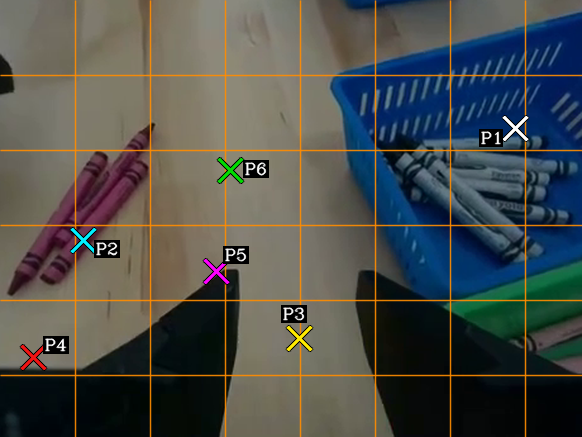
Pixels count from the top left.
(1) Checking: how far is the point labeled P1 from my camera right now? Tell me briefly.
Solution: Looks like 248mm.
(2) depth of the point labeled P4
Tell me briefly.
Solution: About 181mm from the camera.
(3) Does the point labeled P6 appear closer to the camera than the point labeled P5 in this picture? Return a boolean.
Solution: False
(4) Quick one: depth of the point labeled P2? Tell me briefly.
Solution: Somewhere near 208mm.
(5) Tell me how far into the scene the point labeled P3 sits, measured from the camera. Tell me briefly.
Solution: Roughly 189mm from the viewpoint.
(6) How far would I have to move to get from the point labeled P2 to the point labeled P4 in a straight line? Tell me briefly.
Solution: Roughly 60mm.
